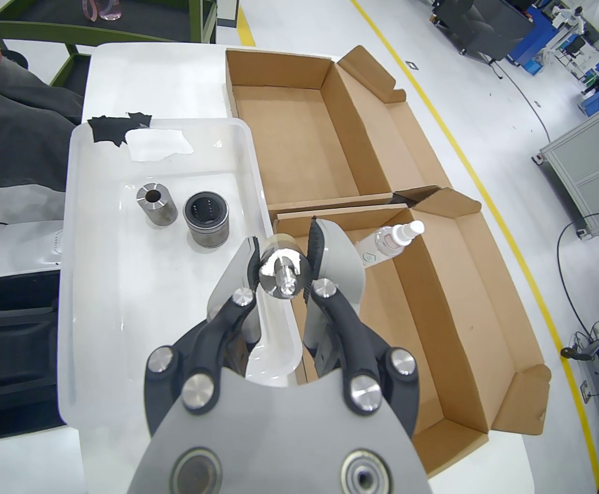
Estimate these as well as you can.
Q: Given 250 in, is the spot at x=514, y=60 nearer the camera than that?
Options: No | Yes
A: Yes
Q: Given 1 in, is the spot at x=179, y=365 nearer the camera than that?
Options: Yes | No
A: No
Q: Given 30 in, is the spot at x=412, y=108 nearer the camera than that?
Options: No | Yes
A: No
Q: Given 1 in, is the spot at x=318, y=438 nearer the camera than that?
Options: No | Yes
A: No
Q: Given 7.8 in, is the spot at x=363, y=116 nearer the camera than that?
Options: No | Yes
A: No
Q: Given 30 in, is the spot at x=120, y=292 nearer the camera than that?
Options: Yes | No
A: Yes
